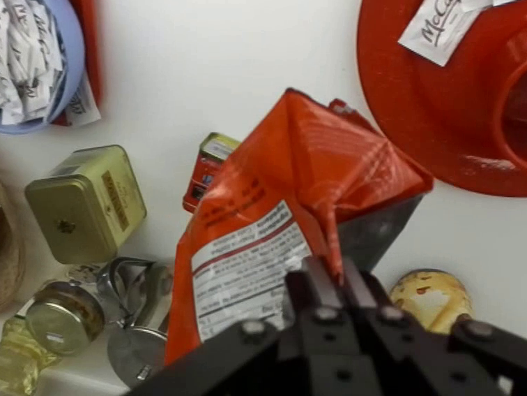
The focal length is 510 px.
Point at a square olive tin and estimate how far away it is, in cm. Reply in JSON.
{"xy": [86, 201], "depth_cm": 46.4}
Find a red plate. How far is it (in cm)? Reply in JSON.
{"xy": [427, 98], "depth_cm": 42.4}
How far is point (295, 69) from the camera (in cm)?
44.9
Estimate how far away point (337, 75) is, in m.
0.442
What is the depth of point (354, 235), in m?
0.169
